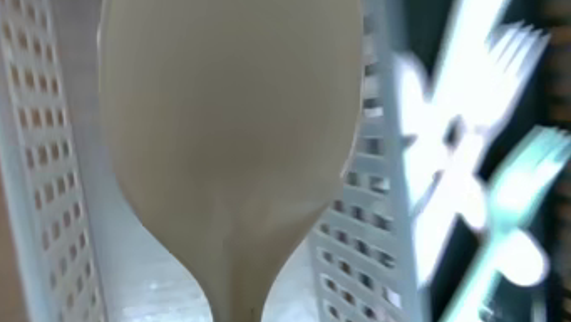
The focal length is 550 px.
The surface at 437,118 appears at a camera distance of 27.9cm.
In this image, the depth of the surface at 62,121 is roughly 22.3cm.
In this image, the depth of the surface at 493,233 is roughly 28.8cm.
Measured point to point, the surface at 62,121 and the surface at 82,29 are 4.5cm apart.
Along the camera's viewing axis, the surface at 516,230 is 28.9cm out.
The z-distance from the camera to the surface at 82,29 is 23.8cm.
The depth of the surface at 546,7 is 28.3cm.
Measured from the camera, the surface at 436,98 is 27.8cm away.
